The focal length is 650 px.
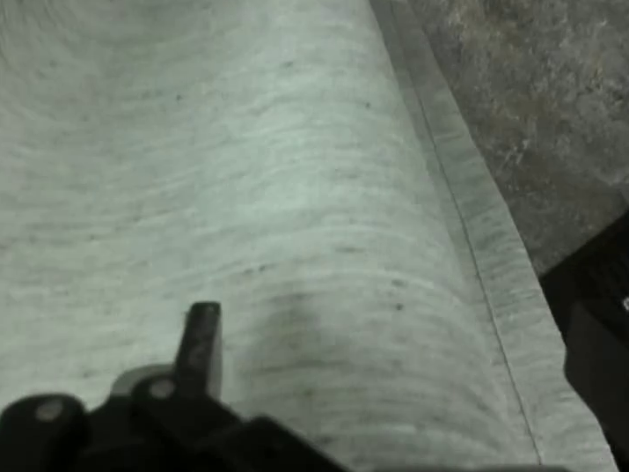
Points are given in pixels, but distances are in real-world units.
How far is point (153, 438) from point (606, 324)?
100 millimetres

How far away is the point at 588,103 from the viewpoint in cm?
141.9

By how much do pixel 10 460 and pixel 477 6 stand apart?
1346 mm

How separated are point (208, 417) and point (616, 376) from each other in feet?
0.291

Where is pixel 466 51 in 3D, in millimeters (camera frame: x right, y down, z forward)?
(308, -377, 1349)

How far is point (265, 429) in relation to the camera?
96 millimetres

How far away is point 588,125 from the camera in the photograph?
1.447 meters

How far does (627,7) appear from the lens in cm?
130.1

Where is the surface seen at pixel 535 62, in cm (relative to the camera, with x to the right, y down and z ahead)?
(45.0, -35.5, 136.6)

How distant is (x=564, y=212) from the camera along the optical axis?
157.7 cm

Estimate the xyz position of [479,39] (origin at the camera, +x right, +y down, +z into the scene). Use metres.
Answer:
(0.329, -0.397, 1.334)

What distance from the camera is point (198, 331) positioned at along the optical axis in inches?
5.38

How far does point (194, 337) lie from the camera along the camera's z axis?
134mm

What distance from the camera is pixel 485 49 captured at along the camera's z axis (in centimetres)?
134.7

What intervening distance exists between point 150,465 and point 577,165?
60.64 inches

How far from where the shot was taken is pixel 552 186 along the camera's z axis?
1.538m
